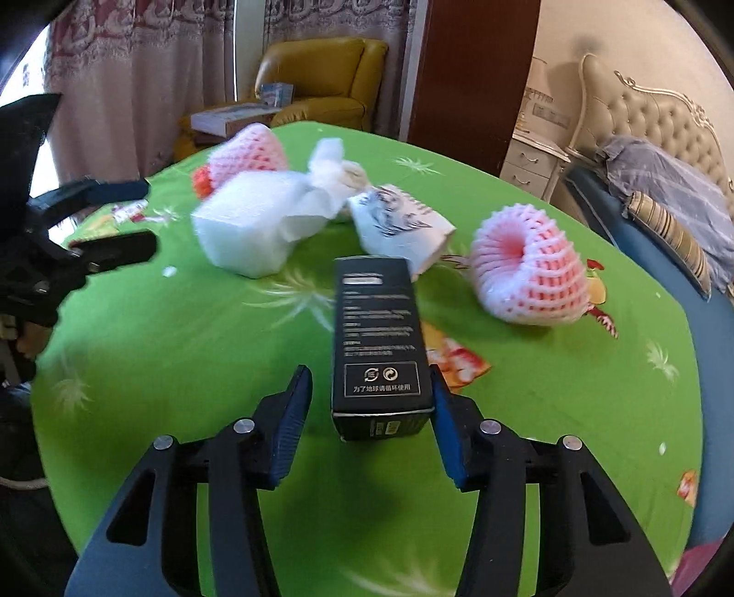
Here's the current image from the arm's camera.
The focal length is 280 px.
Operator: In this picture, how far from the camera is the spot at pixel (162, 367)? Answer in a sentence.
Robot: The spot at pixel (162, 367) lies at roughly 140 millimeters from the camera.
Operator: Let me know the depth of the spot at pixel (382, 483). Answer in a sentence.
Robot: The distance from the camera to the spot at pixel (382, 483) comes out to 114 millimeters.
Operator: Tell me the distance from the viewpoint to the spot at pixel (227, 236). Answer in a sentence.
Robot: The camera sees the spot at pixel (227, 236) at a depth of 167 millimeters.
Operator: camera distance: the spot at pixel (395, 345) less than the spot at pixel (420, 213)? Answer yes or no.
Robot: Yes.
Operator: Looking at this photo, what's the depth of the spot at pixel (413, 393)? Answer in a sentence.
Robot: The camera depth at the spot at pixel (413, 393) is 100 millimeters.
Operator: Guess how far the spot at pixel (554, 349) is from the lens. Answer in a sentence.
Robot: The spot at pixel (554, 349) appears at a camera distance of 170 millimeters.
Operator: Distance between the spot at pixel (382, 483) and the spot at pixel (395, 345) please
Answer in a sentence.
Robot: The direct distance between the spot at pixel (382, 483) and the spot at pixel (395, 345) works out to 68 millimeters.
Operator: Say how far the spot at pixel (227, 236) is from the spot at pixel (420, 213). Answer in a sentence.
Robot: Taking depth into account, the spot at pixel (227, 236) and the spot at pixel (420, 213) are 124 millimeters apart.
